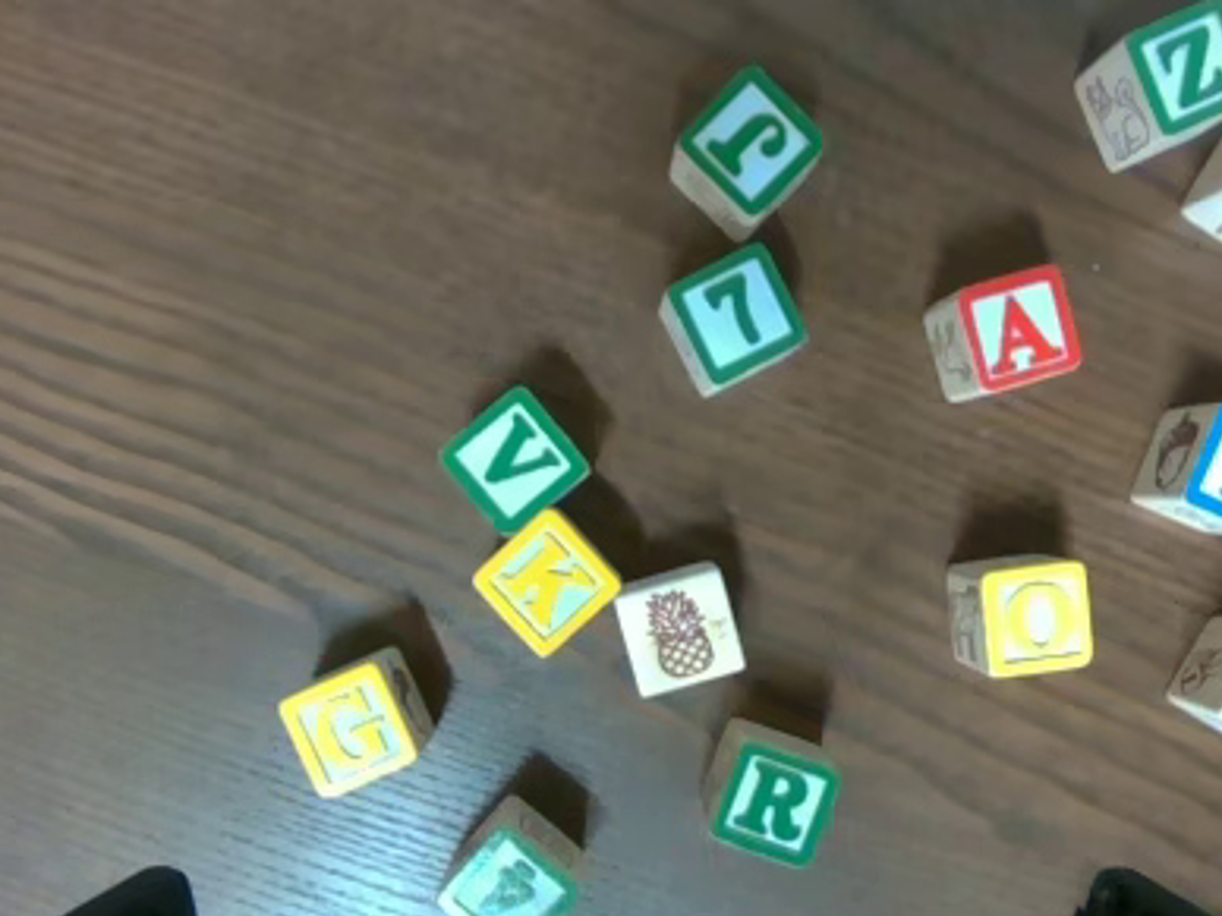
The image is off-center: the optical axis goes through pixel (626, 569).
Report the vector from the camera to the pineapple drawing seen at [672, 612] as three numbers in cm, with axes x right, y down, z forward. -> (1.2, 1.2, 28.0)
